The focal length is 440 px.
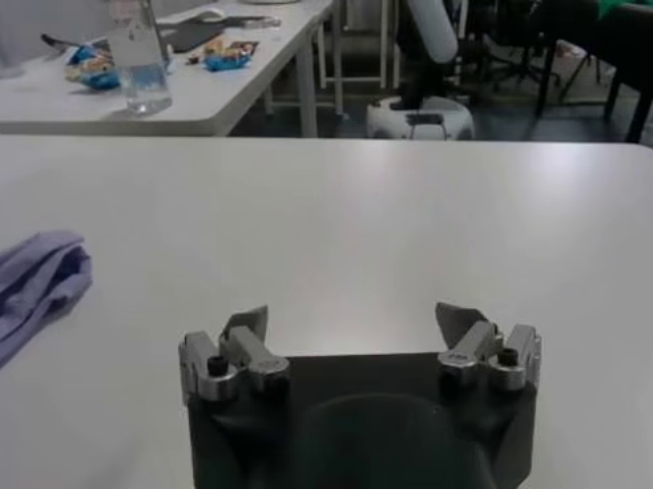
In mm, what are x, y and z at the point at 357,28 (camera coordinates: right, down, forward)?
(345, -2389, 4874)

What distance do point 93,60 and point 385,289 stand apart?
0.91 metres

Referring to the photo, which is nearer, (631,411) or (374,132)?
(631,411)

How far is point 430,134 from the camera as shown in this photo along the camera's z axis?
207.8cm

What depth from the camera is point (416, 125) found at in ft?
6.87

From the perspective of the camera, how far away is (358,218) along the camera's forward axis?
418mm

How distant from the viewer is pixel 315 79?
3.72 meters

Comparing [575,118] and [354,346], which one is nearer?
[354,346]

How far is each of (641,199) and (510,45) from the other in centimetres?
342.7

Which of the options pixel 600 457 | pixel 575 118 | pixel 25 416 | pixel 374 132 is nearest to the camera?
pixel 600 457

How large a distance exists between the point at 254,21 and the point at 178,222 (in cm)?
128.3

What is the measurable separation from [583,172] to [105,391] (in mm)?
495

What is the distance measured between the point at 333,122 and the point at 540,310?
8.974 ft

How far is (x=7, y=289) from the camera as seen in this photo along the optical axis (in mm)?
345

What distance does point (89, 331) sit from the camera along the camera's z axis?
318 mm

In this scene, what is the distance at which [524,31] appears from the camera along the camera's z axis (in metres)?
3.11

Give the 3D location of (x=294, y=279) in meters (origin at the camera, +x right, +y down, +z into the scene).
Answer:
(-0.024, 0.028, 0.350)

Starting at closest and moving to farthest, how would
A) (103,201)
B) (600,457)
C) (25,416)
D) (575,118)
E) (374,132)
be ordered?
1. (600,457)
2. (25,416)
3. (103,201)
4. (374,132)
5. (575,118)

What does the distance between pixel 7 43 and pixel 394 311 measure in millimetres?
1028

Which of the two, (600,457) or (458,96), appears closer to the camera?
(600,457)

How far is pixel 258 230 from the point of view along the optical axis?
41.2cm

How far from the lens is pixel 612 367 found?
25.7cm

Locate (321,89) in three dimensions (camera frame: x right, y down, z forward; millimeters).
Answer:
(-37, -1240, 3558)
